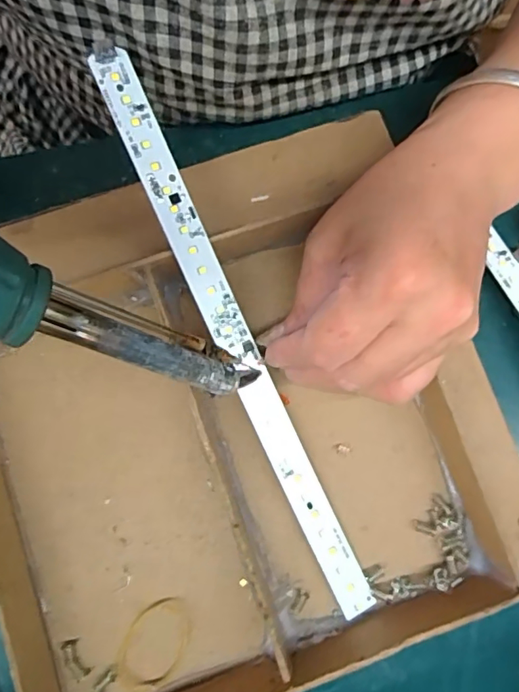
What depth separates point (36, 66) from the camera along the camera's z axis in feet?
1.033

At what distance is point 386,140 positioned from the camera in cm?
28.6

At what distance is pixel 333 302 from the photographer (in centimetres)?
19.3

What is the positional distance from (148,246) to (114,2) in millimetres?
108

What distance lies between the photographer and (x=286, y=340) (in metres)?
0.222

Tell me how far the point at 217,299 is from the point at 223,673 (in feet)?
0.581

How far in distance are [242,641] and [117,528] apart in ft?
0.269

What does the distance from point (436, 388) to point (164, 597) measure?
6.52 inches

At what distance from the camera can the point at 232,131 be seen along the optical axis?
0.949ft

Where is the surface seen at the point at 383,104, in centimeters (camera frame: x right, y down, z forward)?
(7.0, -13.7, 29.1)

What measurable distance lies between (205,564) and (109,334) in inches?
5.43

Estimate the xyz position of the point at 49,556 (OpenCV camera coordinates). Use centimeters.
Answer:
(-10.3, 10.3, 25.3)

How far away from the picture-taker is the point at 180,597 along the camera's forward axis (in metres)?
0.251

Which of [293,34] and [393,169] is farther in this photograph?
[293,34]

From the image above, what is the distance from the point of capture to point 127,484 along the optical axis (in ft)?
0.851

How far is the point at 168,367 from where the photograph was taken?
0.194m

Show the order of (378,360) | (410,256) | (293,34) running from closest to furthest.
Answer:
(410,256), (378,360), (293,34)

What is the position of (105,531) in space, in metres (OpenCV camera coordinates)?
(-0.077, 0.092, 0.256)

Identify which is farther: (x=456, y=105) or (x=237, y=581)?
(x=237, y=581)

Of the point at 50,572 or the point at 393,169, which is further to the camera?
the point at 50,572

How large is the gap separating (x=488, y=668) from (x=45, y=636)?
0.218 metres

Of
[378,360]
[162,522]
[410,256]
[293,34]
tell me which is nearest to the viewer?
[410,256]

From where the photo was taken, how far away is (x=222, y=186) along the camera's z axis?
27.9cm
